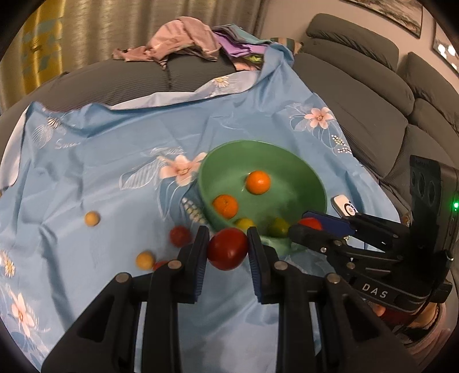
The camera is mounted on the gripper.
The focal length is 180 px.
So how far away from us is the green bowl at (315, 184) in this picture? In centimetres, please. 27.9 centimetres
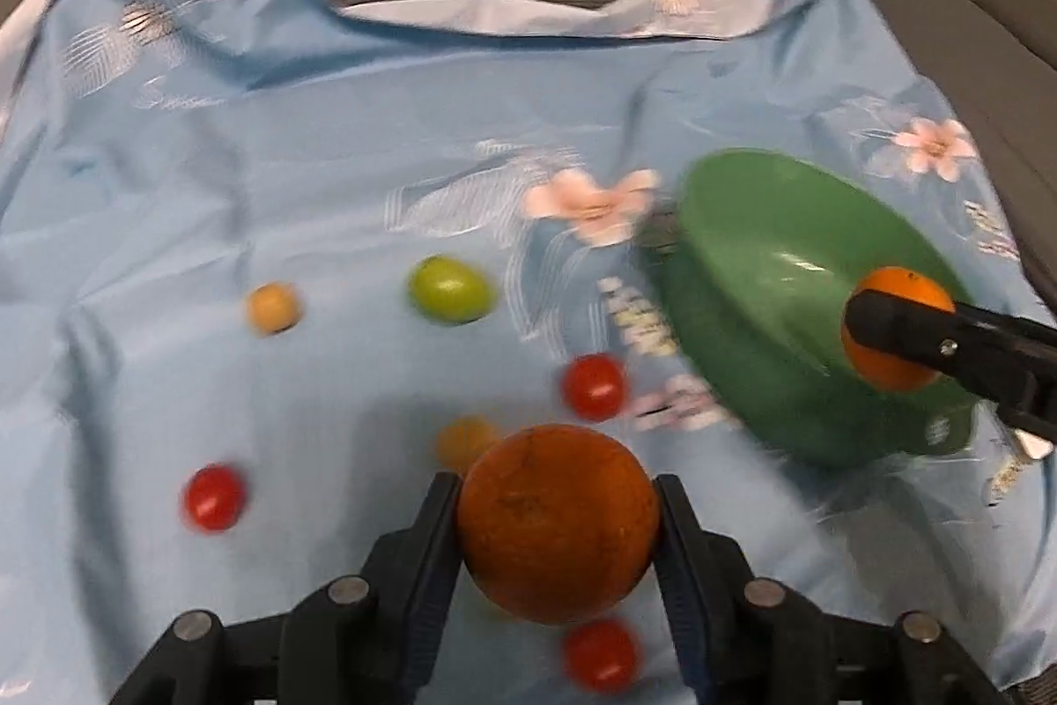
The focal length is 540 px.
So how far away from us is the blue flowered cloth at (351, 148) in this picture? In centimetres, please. 34.8 centimetres
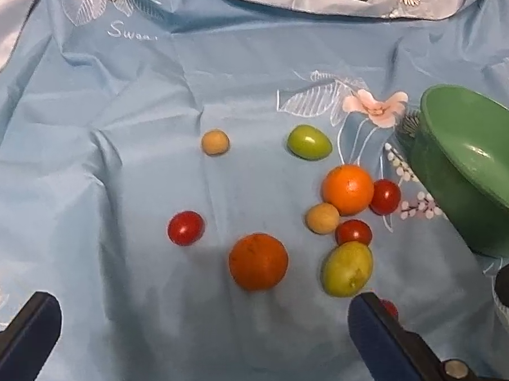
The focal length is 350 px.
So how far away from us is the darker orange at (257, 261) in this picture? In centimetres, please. 22.7 centimetres
